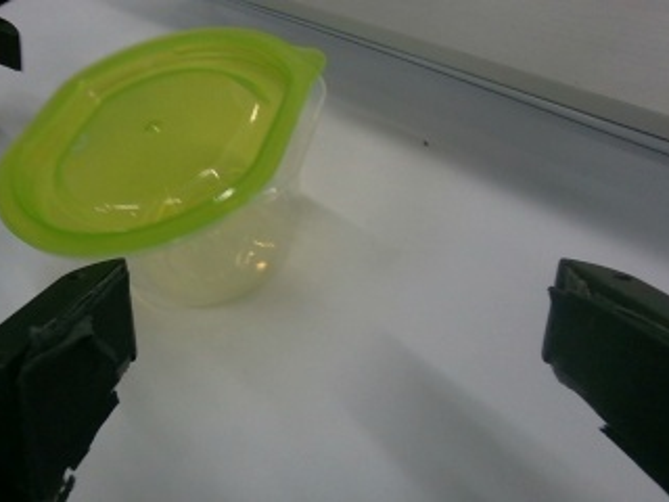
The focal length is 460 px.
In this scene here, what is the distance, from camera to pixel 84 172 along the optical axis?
0.145 m

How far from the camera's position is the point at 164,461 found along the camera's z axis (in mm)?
145

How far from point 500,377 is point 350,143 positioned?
121 mm

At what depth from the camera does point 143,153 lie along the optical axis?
0.481 feet

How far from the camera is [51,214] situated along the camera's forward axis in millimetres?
133

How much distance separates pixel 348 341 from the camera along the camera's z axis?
0.522 feet

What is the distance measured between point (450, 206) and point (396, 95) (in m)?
0.074

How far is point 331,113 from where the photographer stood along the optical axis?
0.227m

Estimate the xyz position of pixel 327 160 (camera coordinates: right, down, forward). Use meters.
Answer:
(-0.004, -0.042, 0.210)

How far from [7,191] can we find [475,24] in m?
0.211

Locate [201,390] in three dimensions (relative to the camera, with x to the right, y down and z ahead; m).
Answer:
(-0.047, 0.049, 0.157)

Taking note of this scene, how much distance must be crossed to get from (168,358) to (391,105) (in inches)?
6.05

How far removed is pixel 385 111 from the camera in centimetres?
22.1

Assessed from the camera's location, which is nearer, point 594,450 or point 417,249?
point 594,450

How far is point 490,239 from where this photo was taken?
173 millimetres

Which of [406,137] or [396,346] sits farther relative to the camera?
[406,137]

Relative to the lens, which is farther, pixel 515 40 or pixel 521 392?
pixel 515 40

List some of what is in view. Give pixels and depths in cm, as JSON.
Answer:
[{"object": "tub", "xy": [159, 147], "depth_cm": 14.7}]
